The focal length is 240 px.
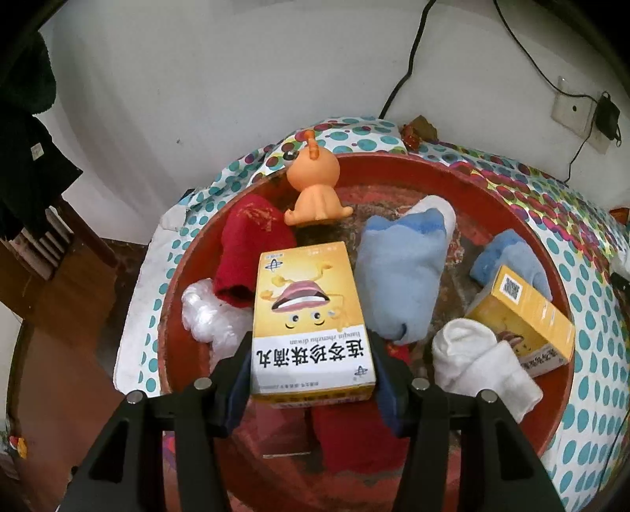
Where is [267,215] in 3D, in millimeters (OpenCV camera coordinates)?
(-34, -44, 184)

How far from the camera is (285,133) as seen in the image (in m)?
0.394

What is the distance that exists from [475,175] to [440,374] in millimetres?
259

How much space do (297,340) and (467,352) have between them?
0.099 metres

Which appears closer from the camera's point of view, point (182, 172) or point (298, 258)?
point (298, 258)

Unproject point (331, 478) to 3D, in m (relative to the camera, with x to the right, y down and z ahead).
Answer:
(0.013, 0.133, 0.113)

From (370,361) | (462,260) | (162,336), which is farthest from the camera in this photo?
(462,260)

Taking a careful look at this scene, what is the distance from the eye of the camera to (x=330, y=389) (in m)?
0.087

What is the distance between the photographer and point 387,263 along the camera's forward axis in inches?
5.45

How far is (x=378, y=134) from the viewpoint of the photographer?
280mm

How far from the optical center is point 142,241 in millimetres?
983

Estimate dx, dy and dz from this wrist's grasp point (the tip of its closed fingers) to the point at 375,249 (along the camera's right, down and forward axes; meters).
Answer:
(0.041, -0.049, 0.017)

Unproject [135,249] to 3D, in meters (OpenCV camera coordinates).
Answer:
(-0.947, -0.121, 1.054)

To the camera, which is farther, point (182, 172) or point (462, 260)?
point (182, 172)

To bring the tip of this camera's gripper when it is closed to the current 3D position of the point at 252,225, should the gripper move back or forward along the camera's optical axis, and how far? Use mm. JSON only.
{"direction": "forward", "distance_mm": 36}

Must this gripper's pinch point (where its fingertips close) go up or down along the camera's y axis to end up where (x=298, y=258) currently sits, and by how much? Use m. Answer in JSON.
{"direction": "up", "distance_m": 0.042}

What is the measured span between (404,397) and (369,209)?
199mm

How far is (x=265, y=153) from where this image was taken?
0.412 m

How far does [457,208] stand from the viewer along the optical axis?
219 millimetres

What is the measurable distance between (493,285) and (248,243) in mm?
161

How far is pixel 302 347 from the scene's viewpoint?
3.96 inches

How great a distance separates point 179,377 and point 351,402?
0.374 feet

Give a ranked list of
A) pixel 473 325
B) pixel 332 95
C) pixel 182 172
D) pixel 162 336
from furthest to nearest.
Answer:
pixel 182 172 > pixel 332 95 > pixel 162 336 > pixel 473 325

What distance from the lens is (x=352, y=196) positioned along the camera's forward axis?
247 mm

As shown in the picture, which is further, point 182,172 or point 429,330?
point 182,172

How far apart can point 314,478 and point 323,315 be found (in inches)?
4.49

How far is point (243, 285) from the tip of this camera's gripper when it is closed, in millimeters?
46
